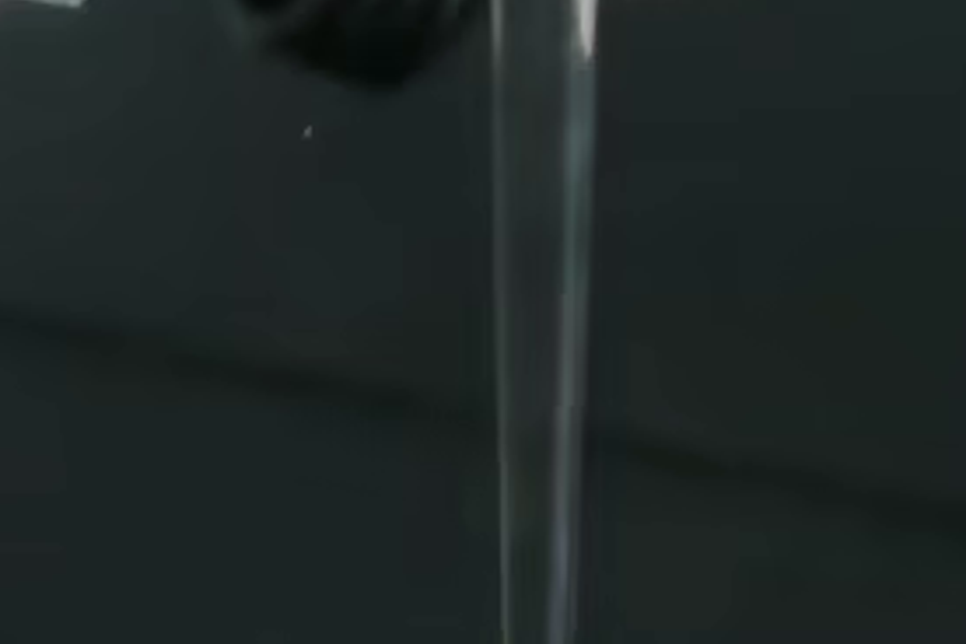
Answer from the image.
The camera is 400 millimetres above the table.
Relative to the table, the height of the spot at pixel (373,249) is 0 millimetres.
